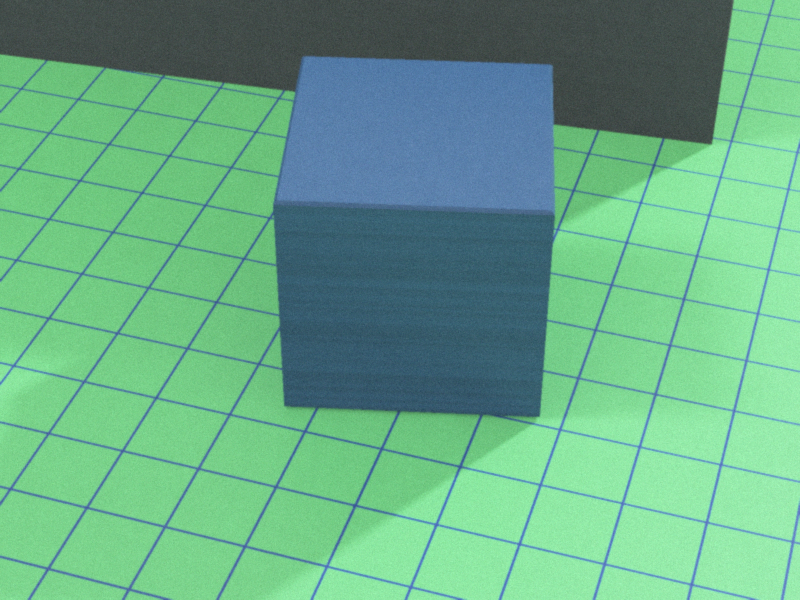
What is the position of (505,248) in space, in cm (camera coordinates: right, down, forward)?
(2.4, -1.2, 38.6)

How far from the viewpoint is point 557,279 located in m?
0.461

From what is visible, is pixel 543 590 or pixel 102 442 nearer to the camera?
pixel 543 590

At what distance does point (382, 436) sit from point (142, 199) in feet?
0.391

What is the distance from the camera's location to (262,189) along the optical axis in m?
0.493

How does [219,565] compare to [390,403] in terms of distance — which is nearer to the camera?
[219,565]

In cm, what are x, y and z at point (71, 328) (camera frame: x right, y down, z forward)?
(-8.5, 0.7, 44.5)

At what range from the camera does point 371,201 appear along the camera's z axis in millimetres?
382

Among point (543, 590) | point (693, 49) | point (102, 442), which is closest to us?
point (543, 590)

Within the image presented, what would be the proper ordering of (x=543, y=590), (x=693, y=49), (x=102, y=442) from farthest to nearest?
(x=693, y=49)
(x=102, y=442)
(x=543, y=590)

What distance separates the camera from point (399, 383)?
0.414 meters

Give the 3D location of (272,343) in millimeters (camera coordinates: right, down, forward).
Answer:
(-33, 11, 440)

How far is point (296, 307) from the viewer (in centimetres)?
40.0

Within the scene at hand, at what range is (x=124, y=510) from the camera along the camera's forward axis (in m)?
0.395

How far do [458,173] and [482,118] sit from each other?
2.4cm

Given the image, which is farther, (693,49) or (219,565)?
(693,49)

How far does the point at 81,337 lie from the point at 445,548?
0.118 meters

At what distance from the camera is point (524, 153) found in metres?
0.396

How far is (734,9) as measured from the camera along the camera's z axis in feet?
1.880

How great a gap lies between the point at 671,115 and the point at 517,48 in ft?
0.164

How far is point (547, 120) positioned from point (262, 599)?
0.428 ft

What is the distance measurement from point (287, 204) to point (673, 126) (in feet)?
0.556

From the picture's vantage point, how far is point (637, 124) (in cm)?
51.2
